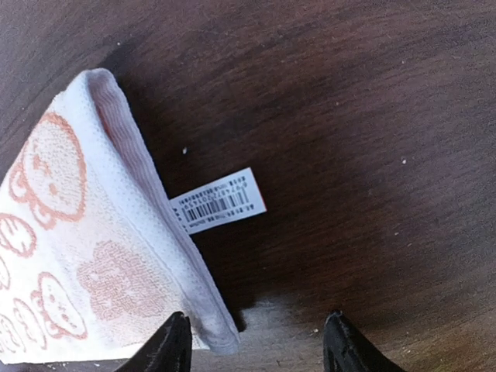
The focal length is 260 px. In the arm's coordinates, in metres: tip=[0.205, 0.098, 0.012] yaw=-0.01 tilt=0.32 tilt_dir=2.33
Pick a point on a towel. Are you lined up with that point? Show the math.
Towel: pixel (101, 263)
Where the gripper would land: (259, 315)
Offset right in the image ≈ -0.070 m
Offset up in the image ≈ 0.018 m
Image right, in the arm's axes = (cos(yaw), sin(yaw)) = (cos(-0.01), sin(-0.01)) = (1.000, -0.010)
Image up, in the arm's axes = (-sin(yaw), cos(yaw)) = (0.010, 1.000)
Move = offset right * image right + offset up * image up = -0.070 * (1.000, -0.010) + 0.018 * (0.010, 1.000) = (-0.070, 0.019) m
Goal = tip + move = (0.205, 0.098) + (-0.070, 0.019) = (0.135, 0.117) m
Distance to move = sqrt((-0.070)^2 + 0.019^2) = 0.073 m
Lined up (within 0.02 m)? 0.073 >= 0.02, so no
